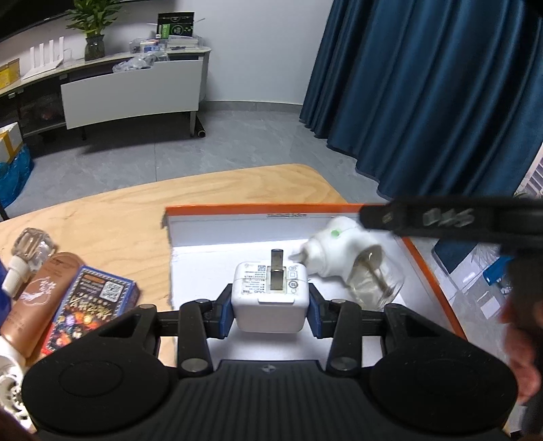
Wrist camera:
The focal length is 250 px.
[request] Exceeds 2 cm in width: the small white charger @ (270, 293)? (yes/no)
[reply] Yes
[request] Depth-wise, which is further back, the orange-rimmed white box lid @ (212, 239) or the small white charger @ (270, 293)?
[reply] The orange-rimmed white box lid
